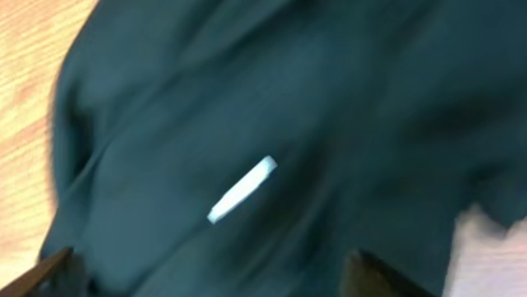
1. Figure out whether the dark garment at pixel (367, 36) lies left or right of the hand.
right
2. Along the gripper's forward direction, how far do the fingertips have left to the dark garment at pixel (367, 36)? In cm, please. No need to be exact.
13 cm
